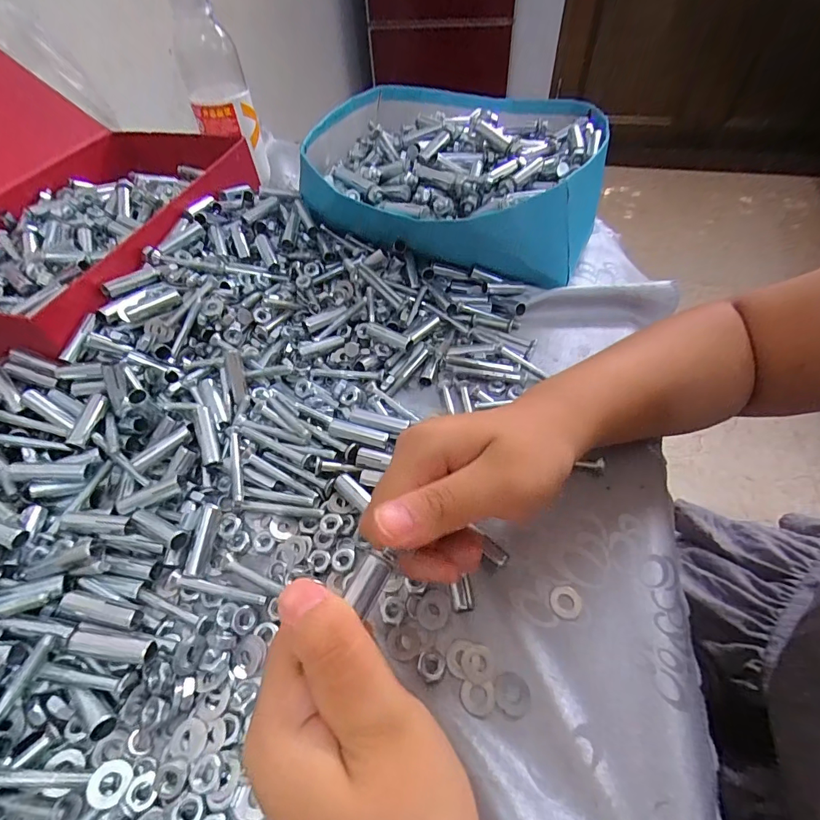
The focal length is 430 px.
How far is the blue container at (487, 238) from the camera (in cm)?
44.5
